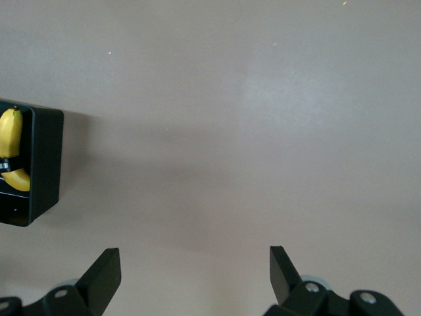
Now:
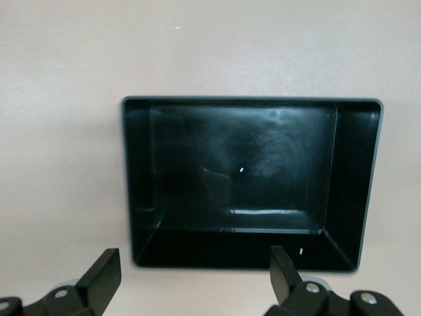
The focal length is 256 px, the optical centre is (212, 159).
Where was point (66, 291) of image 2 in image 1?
on the gripper
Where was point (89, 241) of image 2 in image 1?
[163, 198]
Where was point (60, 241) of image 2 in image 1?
[139, 194]
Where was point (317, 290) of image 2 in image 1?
on the gripper
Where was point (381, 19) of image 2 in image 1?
out of view
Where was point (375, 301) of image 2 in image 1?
on the gripper
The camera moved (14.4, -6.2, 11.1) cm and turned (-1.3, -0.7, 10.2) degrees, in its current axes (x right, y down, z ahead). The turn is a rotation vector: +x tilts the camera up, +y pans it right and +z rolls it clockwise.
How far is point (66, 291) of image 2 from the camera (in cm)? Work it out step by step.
Match in image 1: it moves with the camera, so can't triangulate
Depth by eye ≈ 10.4 cm
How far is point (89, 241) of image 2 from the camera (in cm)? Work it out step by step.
Match in image 1: (163, 198)
Lens distortion: small
Without the rotation = (163, 198) rotated by (1.3, 0.7, -10.2) degrees = (174, 200)
Shift in x = 174 - 89 = 85 px
Pixels from centre = 174 - 212 = -38 px
Depth = (focal length * move right - pixels from centre * move ahead) / shift = (256 * 14.4 - (-38) * 11.1) / 85 = (3686.4 - (-421.8)) / 85 = 4108.2 / 85 = 48.3 cm
